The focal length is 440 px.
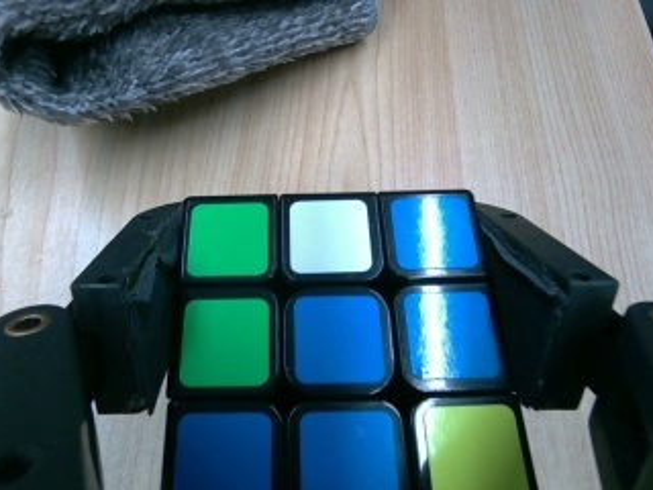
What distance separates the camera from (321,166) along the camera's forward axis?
15.4 cm

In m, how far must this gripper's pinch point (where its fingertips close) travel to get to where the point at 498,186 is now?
0.074

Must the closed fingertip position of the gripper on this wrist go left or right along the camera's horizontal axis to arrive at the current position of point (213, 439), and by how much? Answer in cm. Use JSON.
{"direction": "left", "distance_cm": 2.1}

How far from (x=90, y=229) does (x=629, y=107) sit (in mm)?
198

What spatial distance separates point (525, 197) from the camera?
15.4 cm

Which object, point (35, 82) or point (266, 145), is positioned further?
point (266, 145)

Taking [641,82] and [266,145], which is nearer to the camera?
[266,145]

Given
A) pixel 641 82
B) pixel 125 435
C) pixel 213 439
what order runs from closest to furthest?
1. pixel 213 439
2. pixel 125 435
3. pixel 641 82

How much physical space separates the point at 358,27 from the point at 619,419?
0.493ft

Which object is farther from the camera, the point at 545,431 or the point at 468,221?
the point at 545,431

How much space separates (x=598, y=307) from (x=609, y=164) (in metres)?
0.113

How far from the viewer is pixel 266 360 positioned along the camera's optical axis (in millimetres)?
79

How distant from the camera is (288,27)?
153 millimetres

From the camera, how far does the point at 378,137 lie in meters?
0.160

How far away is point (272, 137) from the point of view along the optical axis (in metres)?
0.158

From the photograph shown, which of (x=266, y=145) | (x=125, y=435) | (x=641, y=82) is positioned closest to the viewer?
(x=125, y=435)

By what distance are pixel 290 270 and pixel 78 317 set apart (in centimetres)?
3.8

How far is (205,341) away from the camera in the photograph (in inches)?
3.16

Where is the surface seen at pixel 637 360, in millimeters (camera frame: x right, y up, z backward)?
(42, -16, -63)

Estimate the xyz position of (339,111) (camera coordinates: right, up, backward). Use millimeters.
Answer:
(4, 49, -164)

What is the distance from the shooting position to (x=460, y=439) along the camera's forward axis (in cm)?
7.5

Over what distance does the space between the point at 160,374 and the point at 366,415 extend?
0.038 meters

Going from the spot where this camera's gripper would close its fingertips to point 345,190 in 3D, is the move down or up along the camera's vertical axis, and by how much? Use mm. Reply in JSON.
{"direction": "up", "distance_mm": 20}

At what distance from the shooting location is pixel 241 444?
73 millimetres

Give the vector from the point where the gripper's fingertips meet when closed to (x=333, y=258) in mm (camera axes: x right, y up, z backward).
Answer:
(0, -1, 24)

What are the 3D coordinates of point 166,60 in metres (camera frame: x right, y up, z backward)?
(-0.050, 0.058, -0.134)

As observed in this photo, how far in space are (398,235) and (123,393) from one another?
0.194 ft
